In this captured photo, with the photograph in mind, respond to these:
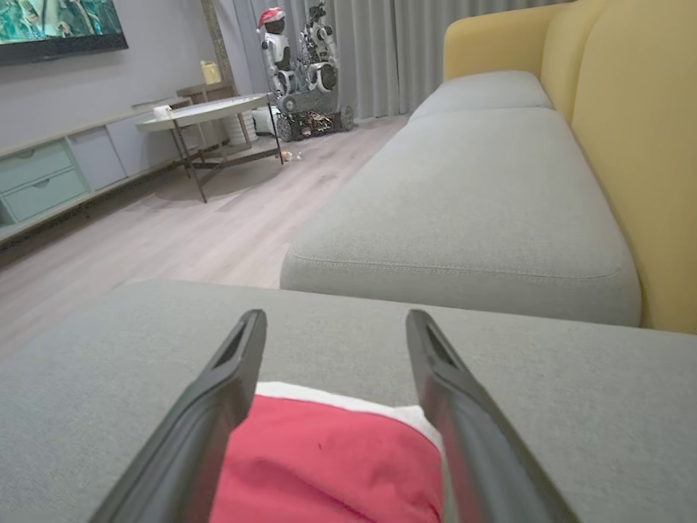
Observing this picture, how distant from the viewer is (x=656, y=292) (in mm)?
482

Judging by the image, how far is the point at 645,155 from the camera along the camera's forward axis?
56.9 centimetres

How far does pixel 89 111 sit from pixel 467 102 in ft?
7.498

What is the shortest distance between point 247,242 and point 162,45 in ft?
7.392

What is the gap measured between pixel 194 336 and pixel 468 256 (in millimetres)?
393

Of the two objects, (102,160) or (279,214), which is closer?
(279,214)

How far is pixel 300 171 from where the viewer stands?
234.1 centimetres

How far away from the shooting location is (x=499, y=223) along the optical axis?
1.916ft

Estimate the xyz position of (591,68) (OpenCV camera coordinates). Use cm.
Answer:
(67.6, -53.7, 104.7)

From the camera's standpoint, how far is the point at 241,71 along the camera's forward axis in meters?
3.594

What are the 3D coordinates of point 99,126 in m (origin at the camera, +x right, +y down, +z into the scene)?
(-1.426, -0.775, 2.026)

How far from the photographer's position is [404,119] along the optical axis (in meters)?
3.303

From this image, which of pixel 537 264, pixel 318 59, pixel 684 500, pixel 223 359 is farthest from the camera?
pixel 318 59

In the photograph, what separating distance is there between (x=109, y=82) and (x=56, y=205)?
105.3 cm

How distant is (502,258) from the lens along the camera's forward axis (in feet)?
1.723

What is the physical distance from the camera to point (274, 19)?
127.46 inches

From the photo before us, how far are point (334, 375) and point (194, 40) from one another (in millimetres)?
3636

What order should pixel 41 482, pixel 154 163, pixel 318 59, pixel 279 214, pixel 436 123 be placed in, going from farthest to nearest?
pixel 318 59
pixel 154 163
pixel 279 214
pixel 436 123
pixel 41 482

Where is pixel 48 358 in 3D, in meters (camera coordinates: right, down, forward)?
(-0.373, 0.119, 0.412)

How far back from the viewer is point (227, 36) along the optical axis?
3356 mm

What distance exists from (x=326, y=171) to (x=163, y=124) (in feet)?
3.051

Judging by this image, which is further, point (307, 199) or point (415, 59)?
point (415, 59)

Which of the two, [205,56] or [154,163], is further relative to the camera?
[205,56]
